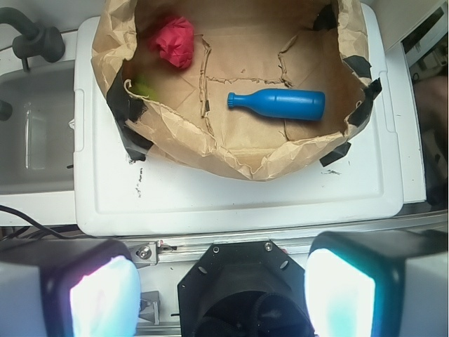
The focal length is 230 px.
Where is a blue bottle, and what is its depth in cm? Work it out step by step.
Position in the image: (279, 103)
Edges: (227, 99), (324, 107)
Apparent size = sqrt((324 - 227)^2 + (107 - 99)^2) = 97 px
Real size ≈ 11.1 cm
Depth = focal length * real size / apparent size = 230 * 11.1 / 97 = 26.3 cm
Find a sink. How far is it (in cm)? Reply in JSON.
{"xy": [34, 126], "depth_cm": 35.1}
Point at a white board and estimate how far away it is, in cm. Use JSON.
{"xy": [231, 203], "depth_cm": 28.1}
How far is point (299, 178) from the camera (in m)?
0.282
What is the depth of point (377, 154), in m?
0.285
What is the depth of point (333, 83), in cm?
28.2
